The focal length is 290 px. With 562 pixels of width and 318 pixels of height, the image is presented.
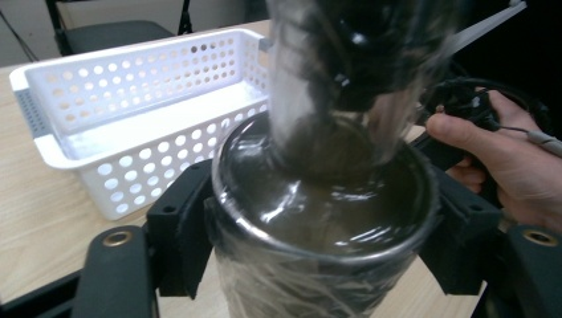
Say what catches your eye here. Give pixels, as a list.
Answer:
- glass bottle (325, 199)

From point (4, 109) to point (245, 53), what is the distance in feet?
0.995

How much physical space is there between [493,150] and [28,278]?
342 mm

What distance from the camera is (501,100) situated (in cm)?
23.2

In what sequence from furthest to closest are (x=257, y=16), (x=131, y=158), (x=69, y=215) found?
1. (x=257, y=16)
2. (x=69, y=215)
3. (x=131, y=158)

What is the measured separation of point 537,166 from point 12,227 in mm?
394

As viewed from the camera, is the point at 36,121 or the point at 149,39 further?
the point at 149,39

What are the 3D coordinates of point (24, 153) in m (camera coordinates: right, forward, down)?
(-0.264, 0.293, -0.006)

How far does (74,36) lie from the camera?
104.2 centimetres

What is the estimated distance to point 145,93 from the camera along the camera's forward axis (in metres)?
0.350

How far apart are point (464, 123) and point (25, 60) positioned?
1658 millimetres

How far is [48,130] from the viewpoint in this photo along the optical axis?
204mm

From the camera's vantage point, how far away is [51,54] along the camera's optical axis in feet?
4.194

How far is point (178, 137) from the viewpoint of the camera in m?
0.224

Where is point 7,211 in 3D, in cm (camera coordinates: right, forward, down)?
(-22.9, 23.9, 4.4)

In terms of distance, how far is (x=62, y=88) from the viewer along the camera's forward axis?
0.292 m

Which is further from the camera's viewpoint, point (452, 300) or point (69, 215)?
point (69, 215)

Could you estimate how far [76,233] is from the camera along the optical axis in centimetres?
23.0
